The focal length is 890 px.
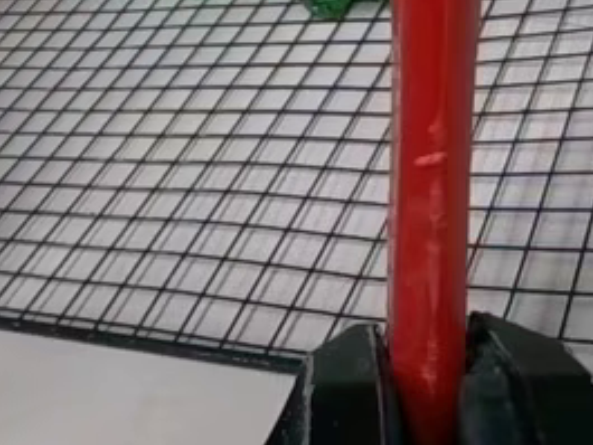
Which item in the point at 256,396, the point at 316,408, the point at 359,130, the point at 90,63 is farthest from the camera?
the point at 90,63

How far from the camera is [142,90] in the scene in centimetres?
30.5

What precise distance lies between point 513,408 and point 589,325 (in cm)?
11.7

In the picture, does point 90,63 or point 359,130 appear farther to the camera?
point 90,63

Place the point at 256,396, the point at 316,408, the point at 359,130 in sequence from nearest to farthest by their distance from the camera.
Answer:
1. the point at 316,408
2. the point at 256,396
3. the point at 359,130

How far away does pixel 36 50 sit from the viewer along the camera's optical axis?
35.3cm

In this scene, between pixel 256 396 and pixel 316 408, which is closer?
pixel 316 408

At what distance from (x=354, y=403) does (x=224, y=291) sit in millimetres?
152

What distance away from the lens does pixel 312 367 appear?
0.081 meters

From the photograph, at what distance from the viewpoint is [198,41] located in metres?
0.320

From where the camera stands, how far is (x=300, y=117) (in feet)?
0.878

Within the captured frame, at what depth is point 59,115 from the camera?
31.0 cm

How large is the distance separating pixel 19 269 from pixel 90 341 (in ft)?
0.143

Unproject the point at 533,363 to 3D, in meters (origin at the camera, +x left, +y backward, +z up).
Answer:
(-0.022, -0.078, -0.013)

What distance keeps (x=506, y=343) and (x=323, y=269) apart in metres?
0.137

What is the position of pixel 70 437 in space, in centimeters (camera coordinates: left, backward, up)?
(5.3, -20.8, -5.1)

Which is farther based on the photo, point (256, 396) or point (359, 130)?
point (359, 130)

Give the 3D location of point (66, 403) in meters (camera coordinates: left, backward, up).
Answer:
(0.056, -0.215, -0.045)

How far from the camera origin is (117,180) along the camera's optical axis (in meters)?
0.271

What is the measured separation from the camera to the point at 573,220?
0.204 meters

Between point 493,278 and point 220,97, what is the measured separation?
0.412 ft

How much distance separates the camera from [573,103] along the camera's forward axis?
23.2cm

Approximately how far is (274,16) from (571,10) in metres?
0.106
